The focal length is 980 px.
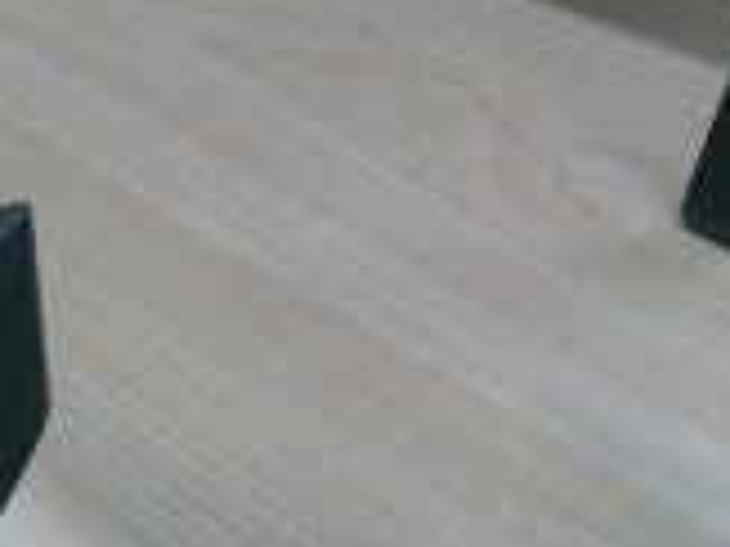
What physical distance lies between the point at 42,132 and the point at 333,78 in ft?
0.309

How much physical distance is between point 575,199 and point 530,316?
0.051 m

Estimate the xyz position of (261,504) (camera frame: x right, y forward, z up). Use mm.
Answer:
(-21, 202, -46)

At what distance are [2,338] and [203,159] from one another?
197mm

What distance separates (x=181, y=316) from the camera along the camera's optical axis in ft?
0.776

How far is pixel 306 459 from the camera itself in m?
0.210

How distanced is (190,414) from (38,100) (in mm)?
132

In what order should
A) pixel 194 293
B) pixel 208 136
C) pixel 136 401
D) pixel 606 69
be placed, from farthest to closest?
1. pixel 606 69
2. pixel 208 136
3. pixel 194 293
4. pixel 136 401

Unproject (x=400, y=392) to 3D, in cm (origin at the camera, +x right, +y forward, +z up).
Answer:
(0.8, 22.6, -2.7)

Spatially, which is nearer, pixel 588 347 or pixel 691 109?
pixel 588 347

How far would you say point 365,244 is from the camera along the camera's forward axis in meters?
0.260

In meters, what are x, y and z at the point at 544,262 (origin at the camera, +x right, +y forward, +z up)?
(0.047, 0.261, 0.003)

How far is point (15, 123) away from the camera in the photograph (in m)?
0.288

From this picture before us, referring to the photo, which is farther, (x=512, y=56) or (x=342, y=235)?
(x=512, y=56)

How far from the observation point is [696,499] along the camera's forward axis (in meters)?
0.211

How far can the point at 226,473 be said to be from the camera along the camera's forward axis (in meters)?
0.206

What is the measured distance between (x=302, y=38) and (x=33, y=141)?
102 millimetres

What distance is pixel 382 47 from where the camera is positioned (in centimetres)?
33.4

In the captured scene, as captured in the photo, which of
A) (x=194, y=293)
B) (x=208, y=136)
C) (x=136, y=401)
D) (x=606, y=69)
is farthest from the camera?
(x=606, y=69)

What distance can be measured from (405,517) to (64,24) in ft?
0.714

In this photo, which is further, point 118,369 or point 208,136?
point 208,136

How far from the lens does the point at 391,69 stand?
0.323 m

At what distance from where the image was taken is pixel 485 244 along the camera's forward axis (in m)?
0.264
